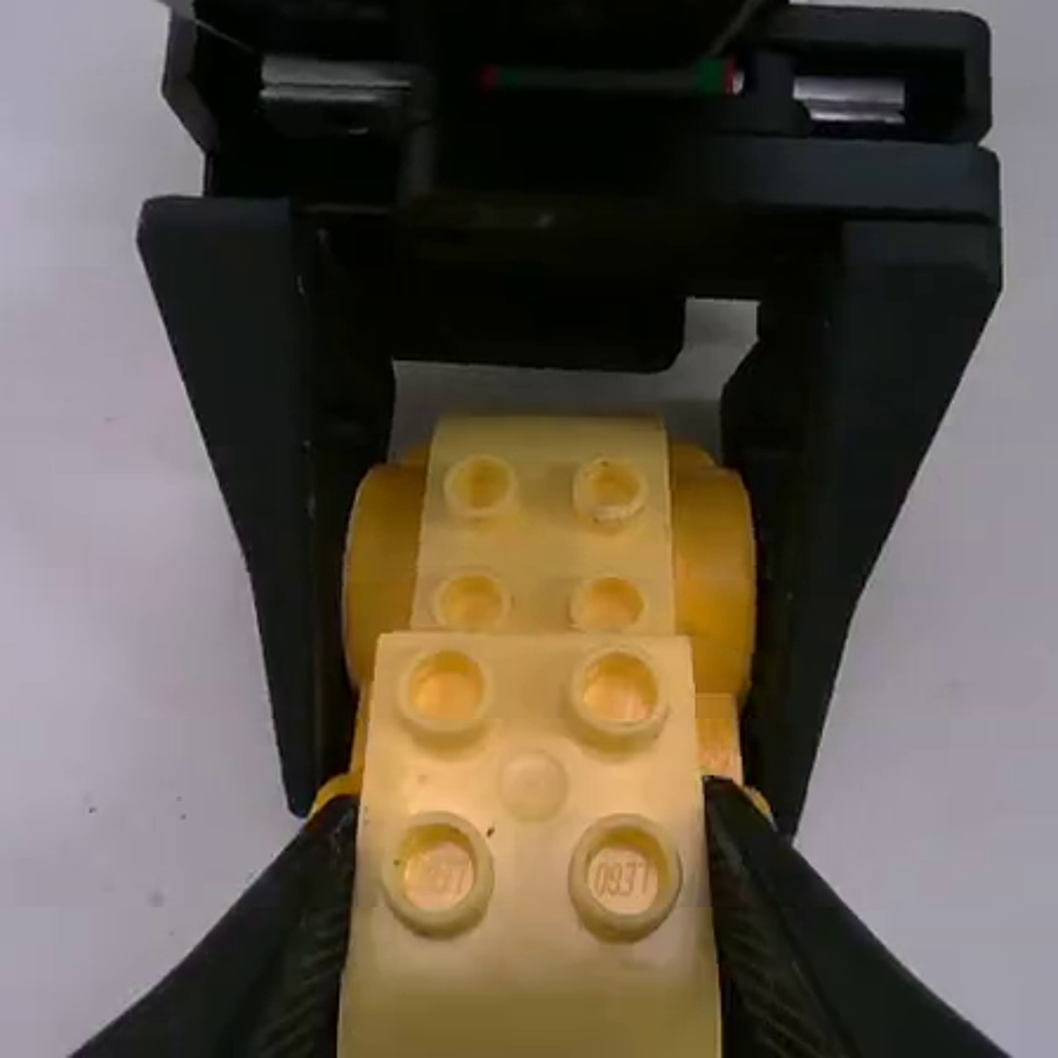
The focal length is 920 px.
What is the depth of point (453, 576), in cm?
11.0
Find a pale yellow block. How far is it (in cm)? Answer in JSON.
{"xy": [477, 953], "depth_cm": 7.9}
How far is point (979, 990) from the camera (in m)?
0.123
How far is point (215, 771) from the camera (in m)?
0.142
